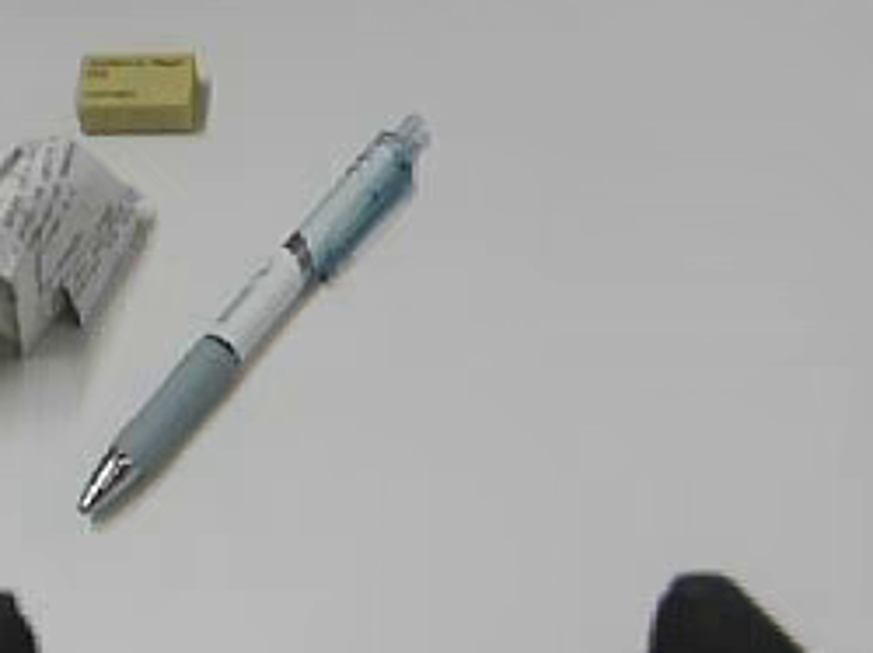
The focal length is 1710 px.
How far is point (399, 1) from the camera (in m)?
0.50
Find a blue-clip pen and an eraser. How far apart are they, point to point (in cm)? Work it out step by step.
Blue-clip pen: pixel (323, 246), depth ≈ 43.4 cm
Eraser: pixel (127, 92), depth ≈ 46.8 cm
Gap across the image ≈ 7.0 cm
Depth gap = 46.8 - 43.4 = 3.4 cm
Total distance = √(gap across the image² + depth gap²) = √(7.0² + 3.4²) = 7.8 cm
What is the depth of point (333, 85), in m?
0.48
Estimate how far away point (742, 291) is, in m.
0.43
